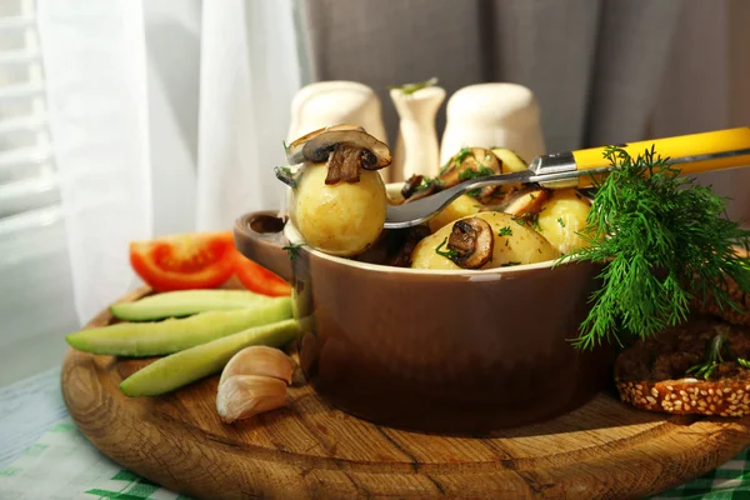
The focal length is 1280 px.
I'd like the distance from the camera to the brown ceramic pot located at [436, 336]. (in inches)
Around 19.5 in.
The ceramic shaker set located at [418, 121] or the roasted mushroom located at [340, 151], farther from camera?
Probably the ceramic shaker set.
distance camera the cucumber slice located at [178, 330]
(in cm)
About 58.7 cm from the camera.
